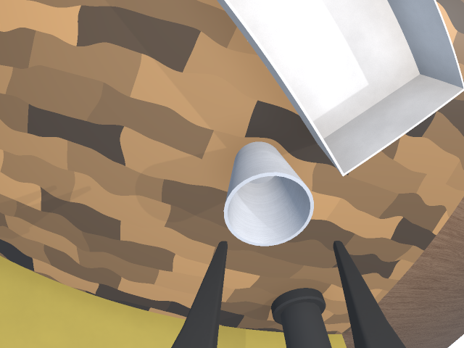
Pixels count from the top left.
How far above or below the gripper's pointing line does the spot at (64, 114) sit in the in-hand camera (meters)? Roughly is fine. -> 0.02 up
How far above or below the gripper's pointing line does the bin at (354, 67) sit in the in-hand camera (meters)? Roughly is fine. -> 0.05 up
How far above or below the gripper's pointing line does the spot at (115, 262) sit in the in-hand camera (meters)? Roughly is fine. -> 0.19 down
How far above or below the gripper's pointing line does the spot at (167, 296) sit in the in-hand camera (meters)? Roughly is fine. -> 0.27 down
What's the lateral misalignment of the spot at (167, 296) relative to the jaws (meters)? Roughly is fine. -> 0.16 to the left
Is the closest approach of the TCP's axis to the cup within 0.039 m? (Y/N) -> N
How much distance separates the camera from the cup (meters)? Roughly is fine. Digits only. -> 0.28
